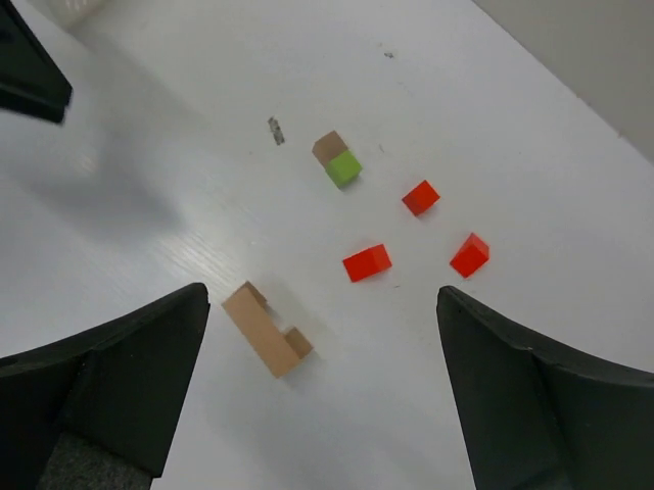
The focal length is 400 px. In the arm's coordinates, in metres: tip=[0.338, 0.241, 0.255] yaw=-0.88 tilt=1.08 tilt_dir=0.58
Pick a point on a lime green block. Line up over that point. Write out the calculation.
Lime green block: at (344, 169)
Where the gripper would land: (279, 312)
Offset right in the image: about 0.058 m
Offset up in the image: about 0.139 m
Image right, in the arm's axes = (cos(yaw), sin(yaw)) = (cos(-0.88), sin(-0.88)) = (0.637, -0.771)
Image up, in the arm's axes = (-sin(yaw), cos(yaw)) = (0.771, 0.637)
Move = offset right * image right + offset up * image up = 0.058 * (0.637, -0.771) + 0.139 * (0.771, 0.637) = (0.144, 0.044) m
New position = tip + move = (0.338, 0.241) + (0.144, 0.044) = (0.482, 0.285) m
Distance to move = sqrt(0.144^2 + 0.044^2) = 0.151 m
Lined up to begin with (within 0.02 m)? 0.151 >= 0.02, so no
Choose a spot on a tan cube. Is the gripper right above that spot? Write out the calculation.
Tan cube: at (327, 148)
Where the gripper would land: (279, 312)
Offset right in the image: about 0.040 m
Offset up in the image: about 0.160 m
Image right, in the arm's axes = (cos(yaw), sin(yaw)) = (cos(-0.88), sin(-0.88)) = (0.637, -0.771)
Image up, in the arm's axes = (-sin(yaw), cos(yaw)) = (0.771, 0.637)
Move = offset right * image right + offset up * image up = 0.040 * (0.637, -0.771) + 0.160 * (0.771, 0.637) = (0.149, 0.071) m
New position = tip + move = (0.338, 0.241) + (0.149, 0.071) = (0.487, 0.312) m
Distance to move = sqrt(0.149^2 + 0.071^2) = 0.165 m
Lined up (within 0.02 m)? 0.165 >= 0.02, so no
